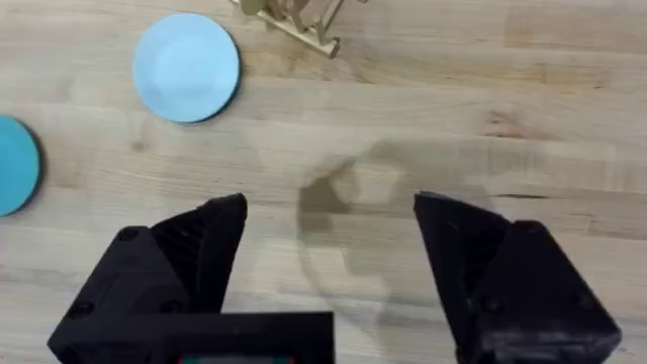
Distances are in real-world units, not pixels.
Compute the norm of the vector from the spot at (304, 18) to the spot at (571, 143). ~29.8 cm
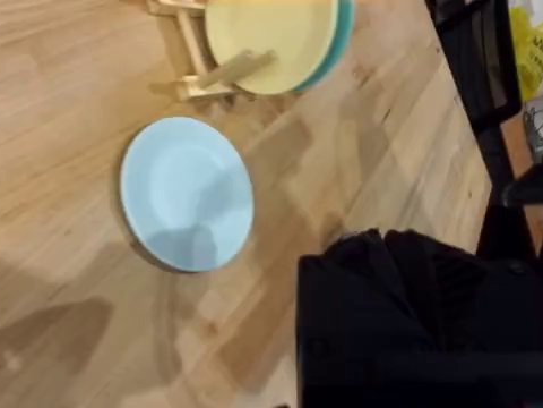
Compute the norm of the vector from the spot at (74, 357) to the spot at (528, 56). ~214.2 cm
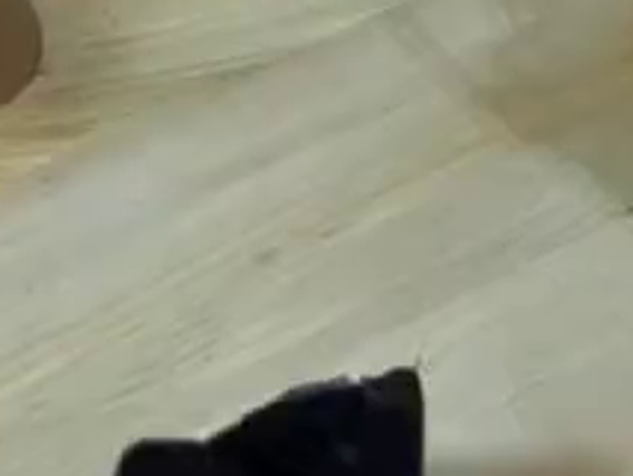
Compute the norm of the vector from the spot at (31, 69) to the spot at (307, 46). ~12.4 cm
